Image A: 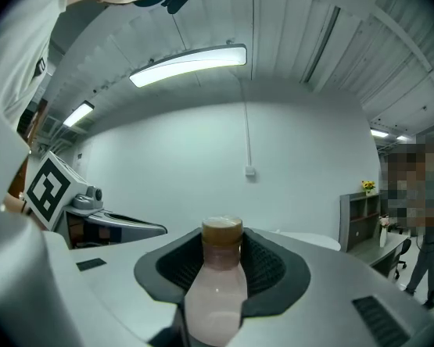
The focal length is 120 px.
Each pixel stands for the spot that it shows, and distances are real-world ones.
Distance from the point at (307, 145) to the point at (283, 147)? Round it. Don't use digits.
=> One foot
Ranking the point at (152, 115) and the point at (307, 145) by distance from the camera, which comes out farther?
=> The point at (152, 115)
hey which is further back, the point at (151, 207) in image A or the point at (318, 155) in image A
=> The point at (151, 207) in image A
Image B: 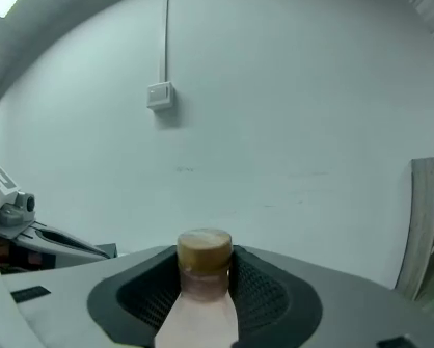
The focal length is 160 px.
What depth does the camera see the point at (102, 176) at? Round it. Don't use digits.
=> Two feet
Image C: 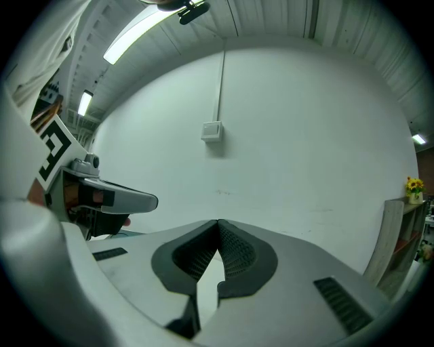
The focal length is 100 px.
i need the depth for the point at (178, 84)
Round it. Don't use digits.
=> Two feet
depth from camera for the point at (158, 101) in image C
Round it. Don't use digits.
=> Two feet
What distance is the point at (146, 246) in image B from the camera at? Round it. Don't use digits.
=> Two feet
